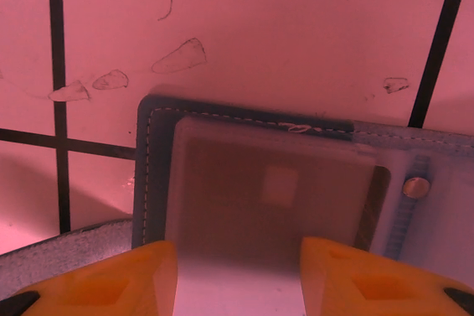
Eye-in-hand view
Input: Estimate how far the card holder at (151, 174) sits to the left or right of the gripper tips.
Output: 25 millimeters left
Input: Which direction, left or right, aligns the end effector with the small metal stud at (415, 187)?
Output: right
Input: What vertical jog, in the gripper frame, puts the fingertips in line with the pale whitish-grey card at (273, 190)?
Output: 20 millimeters up
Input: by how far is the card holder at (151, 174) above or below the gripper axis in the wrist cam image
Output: 20 millimeters up
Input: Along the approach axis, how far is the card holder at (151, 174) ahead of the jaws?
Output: 12 millimeters
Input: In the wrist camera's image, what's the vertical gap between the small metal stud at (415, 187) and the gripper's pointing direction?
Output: 22 millimeters up
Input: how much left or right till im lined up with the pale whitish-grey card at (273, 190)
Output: 9 millimeters right
